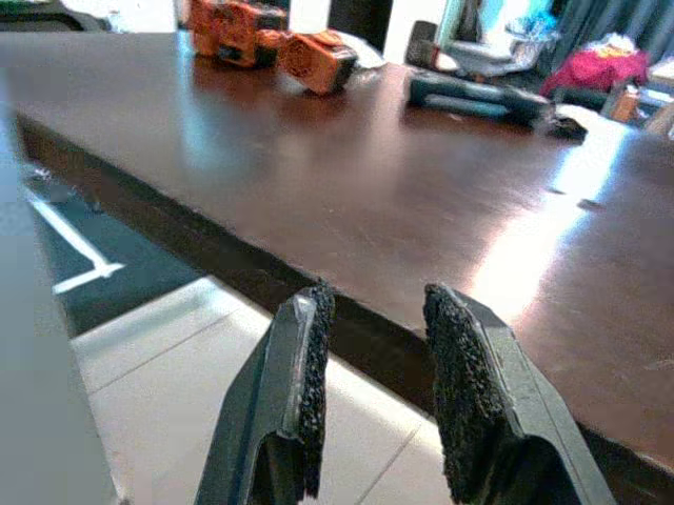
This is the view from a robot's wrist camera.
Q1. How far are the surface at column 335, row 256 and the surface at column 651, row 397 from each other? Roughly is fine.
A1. Approximately 5 inches

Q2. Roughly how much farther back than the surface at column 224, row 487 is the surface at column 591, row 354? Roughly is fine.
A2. Approximately 4 inches

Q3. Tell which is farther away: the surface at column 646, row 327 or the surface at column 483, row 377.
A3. The surface at column 646, row 327

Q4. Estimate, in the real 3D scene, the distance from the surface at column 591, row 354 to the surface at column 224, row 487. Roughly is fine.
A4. Approximately 6 inches

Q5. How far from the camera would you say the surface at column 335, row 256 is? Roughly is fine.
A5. Approximately 8 inches

